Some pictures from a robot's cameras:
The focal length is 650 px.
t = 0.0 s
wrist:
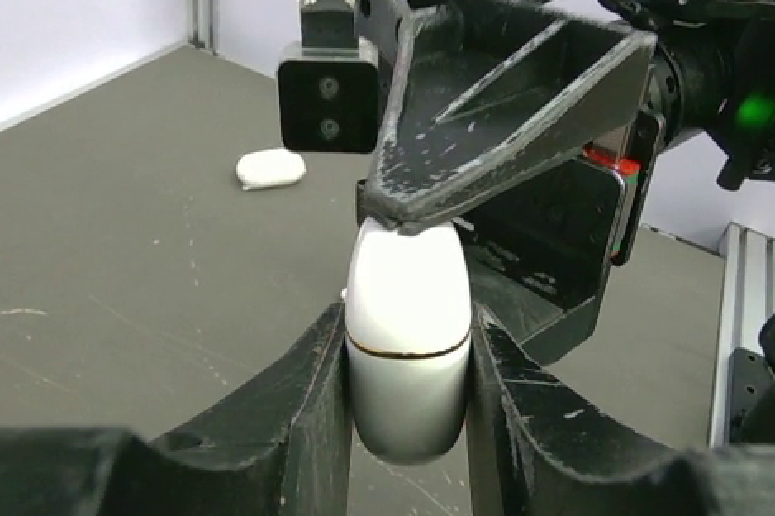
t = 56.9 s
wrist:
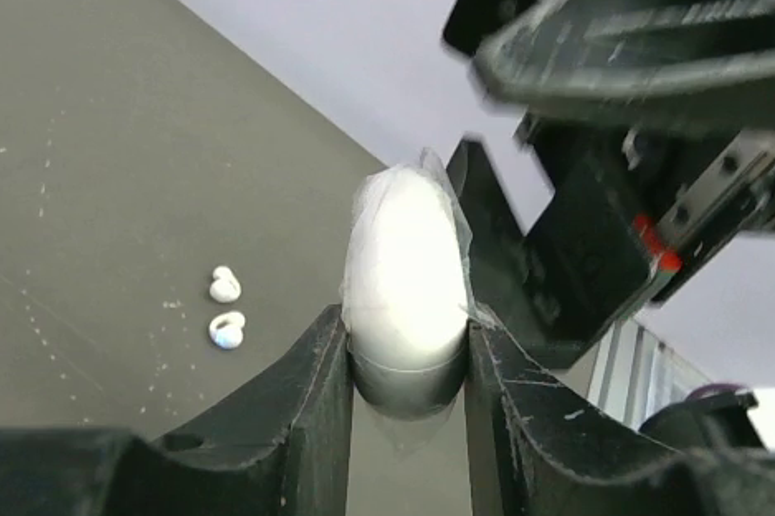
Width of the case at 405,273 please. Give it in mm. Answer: My estimate is 26 mm.
